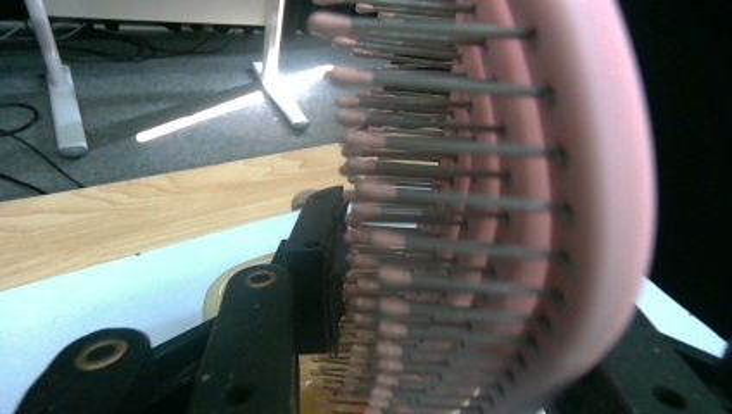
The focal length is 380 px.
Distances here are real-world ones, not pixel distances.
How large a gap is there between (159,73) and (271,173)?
1.450m

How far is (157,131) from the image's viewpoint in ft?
4.123

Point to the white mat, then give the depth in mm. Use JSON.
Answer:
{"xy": [111, 285], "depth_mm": 229}

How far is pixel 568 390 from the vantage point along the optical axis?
63 millimetres

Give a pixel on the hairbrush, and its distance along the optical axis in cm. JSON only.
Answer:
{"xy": [551, 199], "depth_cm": 5.1}

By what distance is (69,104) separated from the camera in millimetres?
1182

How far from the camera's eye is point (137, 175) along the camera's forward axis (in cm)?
110.6

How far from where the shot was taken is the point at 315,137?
1460mm

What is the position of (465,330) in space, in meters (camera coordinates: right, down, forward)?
(0.017, 0.022, 0.066)

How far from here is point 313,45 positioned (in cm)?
204.8

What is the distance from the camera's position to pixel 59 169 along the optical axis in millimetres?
1046

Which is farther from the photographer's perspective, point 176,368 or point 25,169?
point 25,169

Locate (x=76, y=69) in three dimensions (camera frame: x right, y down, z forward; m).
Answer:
(-1.075, -0.512, 1.381)

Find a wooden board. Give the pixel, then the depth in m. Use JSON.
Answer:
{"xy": [130, 216], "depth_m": 0.291}

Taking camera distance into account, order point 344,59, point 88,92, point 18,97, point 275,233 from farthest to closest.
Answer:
point 344,59, point 88,92, point 18,97, point 275,233

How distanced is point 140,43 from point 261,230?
1.763 m

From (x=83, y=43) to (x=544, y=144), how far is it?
197.7cm

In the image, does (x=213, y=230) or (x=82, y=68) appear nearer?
(x=213, y=230)

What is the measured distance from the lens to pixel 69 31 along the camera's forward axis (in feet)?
4.854

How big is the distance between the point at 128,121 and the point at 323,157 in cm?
116.2
